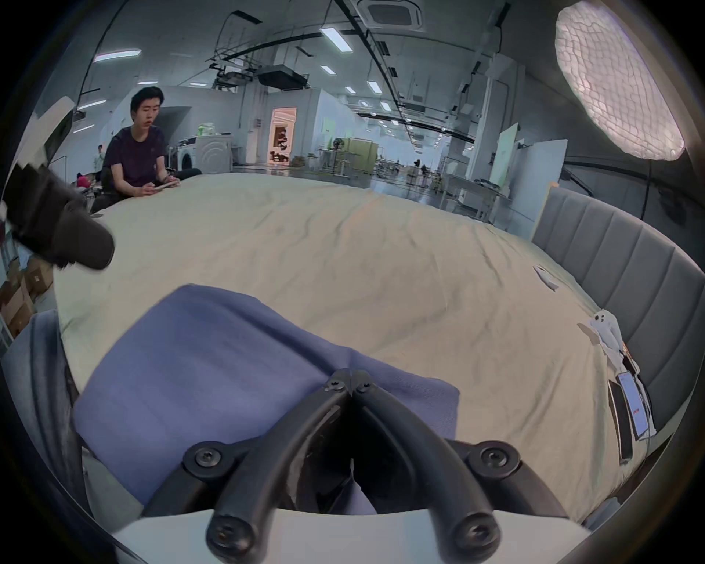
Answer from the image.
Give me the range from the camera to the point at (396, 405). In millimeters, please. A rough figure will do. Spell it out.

Sixty-eight millimetres.

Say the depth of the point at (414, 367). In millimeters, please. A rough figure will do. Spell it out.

One hundred seventy-two millimetres.

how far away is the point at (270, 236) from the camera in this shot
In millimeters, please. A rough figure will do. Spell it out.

Three hundred thirty-six millimetres.

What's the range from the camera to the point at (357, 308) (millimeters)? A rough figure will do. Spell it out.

Two hundred twenty-seven millimetres.

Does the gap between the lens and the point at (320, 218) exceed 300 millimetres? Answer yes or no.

Yes.

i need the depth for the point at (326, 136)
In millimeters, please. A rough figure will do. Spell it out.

Five thousand eight hundred fifty-nine millimetres.

